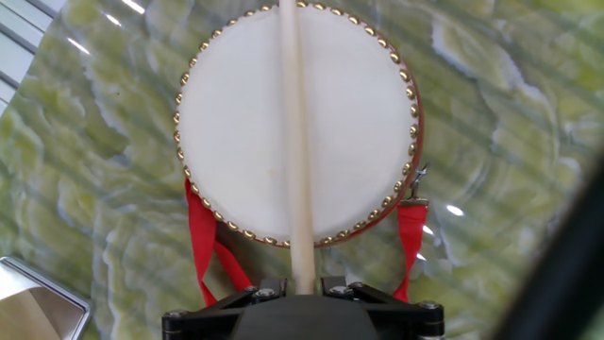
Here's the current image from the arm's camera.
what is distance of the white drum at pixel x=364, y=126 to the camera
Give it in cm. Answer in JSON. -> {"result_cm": 27.5}
